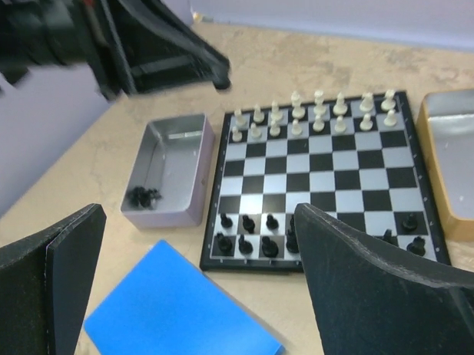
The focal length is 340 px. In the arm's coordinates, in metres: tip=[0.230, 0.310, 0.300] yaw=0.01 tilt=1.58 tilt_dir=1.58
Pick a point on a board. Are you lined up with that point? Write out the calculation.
Board: pixel (353, 171)
Where the gripper would land if lowered vertically: (289, 347)
Gap right in the image ~ 0.118 m
Gap up in the image ~ 0.203 m
Image right, in the arm's axes = (cos(yaw), sin(yaw)) = (cos(0.01), sin(0.01)) = (1.000, 0.010)
Image up, in the arm's axes = (-sin(yaw), cos(yaw)) = (-0.010, 1.000)
Move = gap right * image right + gap up * image up = 0.118 * (1.000, 0.010) + 0.203 * (-0.010, 1.000) = (0.116, 0.204) m
New position = tip + move = (0.230, 0.310) + (0.116, 0.204) = (0.346, 0.514) m
Distance to move = sqrt(0.116**2 + 0.204**2) = 0.235 m
Lined up (within 0.02 m)? 0.235 >= 0.02, so no
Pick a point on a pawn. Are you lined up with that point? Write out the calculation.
Pawn: pixel (339, 128)
Where the gripper would land if lowered vertically: (289, 347)
Gap right in the image ~ 0.119 m
Gap up in the image ~ 0.279 m
Image right, in the arm's axes = (cos(yaw), sin(yaw)) = (cos(0.01), sin(0.01)) = (1.000, 0.010)
Image up, in the arm's axes = (-sin(yaw), cos(yaw)) = (-0.010, 1.000)
Move = gap right * image right + gap up * image up = 0.119 * (1.000, 0.010) + 0.279 * (-0.010, 1.000) = (0.116, 0.280) m
New position = tip + move = (0.230, 0.310) + (0.116, 0.280) = (0.346, 0.590) m
Distance to move = sqrt(0.116**2 + 0.280**2) = 0.303 m
Lined up (within 0.02 m)? 0.303 >= 0.02, so no
